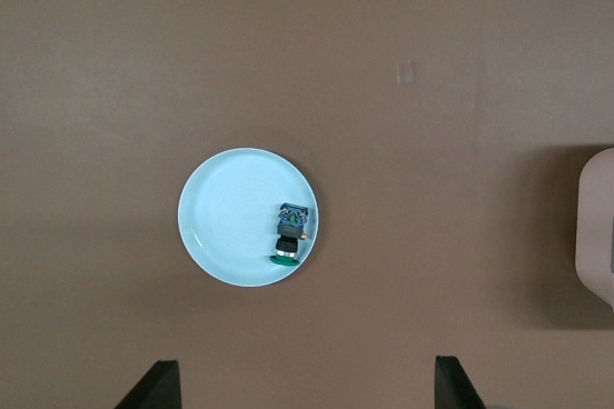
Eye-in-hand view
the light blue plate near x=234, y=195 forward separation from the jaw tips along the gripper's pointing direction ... 16 in
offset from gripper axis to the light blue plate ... 5 in to the left and 1 in up
